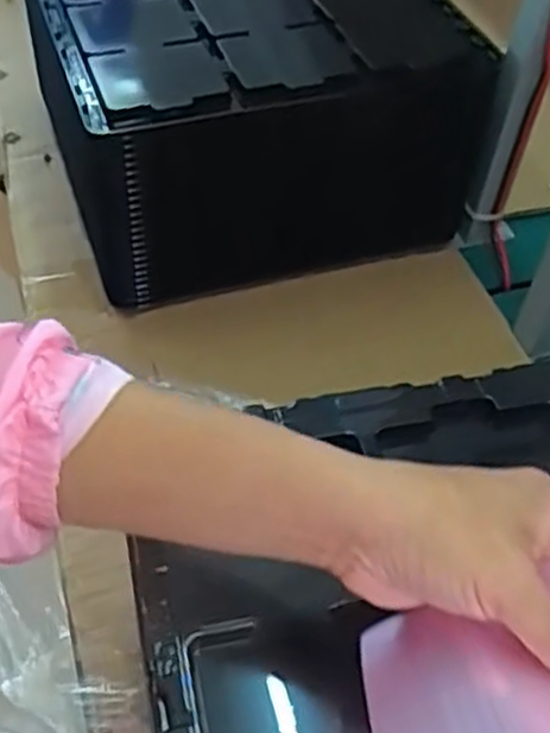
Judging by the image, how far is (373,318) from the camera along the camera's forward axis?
0.767 meters

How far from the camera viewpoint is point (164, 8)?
70.2 cm

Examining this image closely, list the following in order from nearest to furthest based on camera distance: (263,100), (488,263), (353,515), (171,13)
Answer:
(353,515) < (263,100) < (171,13) < (488,263)

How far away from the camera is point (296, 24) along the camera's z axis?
707 mm

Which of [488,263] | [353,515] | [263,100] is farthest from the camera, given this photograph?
[488,263]

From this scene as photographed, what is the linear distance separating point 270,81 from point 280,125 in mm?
41

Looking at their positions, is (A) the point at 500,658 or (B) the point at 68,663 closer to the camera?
(A) the point at 500,658

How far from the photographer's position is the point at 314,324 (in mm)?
766

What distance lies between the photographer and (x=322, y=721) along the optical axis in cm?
40.7

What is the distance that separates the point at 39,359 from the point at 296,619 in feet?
0.695

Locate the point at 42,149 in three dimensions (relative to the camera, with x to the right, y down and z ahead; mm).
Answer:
(-243, -228, 866)

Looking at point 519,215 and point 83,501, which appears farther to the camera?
point 519,215

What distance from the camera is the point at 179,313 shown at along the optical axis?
0.743 m

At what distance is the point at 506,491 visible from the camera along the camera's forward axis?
1.002ft

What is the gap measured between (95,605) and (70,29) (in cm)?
45.8

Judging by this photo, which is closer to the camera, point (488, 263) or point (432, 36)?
point (432, 36)

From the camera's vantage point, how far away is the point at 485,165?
76.2 centimetres

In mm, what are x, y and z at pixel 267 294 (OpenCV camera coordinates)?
(-7, -67, 765)

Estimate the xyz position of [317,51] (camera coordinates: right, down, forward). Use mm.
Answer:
(35, -258, 682)

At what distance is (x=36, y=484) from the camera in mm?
310

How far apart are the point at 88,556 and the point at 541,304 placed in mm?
411

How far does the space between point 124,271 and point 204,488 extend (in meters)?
0.431

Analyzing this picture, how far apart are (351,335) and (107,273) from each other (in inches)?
8.82
